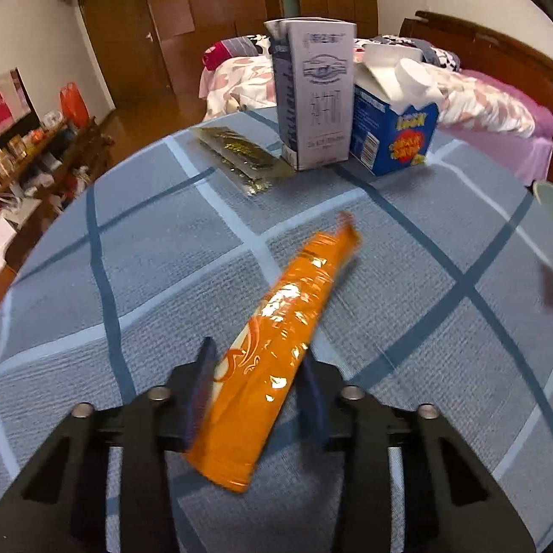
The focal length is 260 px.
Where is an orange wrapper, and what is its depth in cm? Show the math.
Pixel: (276, 340)
Edge pixels: (242, 330), (304, 358)
Apparent span = sqrt((304 - 242)^2 + (358 - 330)^2) = 68 px
Real span: about 2.9 cm
Depth = focal length * real span / apparent span = 260 * 2.9 / 68 = 11.1 cm
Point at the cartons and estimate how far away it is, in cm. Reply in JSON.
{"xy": [314, 85], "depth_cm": 14.5}
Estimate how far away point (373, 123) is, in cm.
16.1
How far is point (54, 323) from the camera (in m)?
0.14
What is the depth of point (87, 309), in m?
0.15
